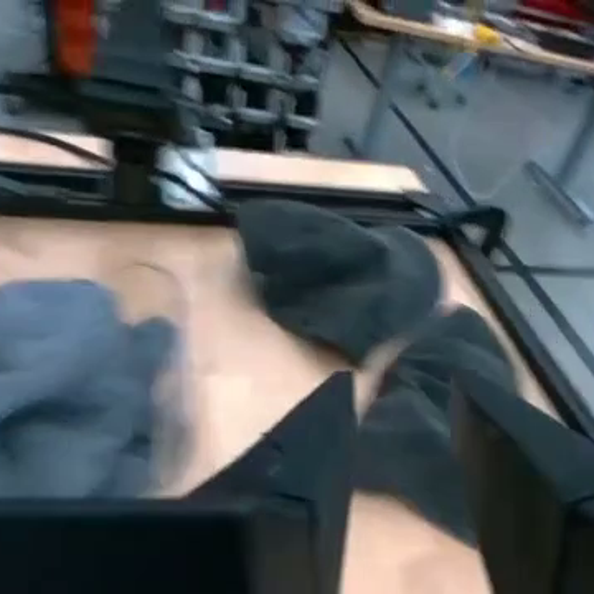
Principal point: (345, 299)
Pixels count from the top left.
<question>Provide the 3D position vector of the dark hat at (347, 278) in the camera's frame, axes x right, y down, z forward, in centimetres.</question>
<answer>(-0.1, -2.0, 48.6)</answer>
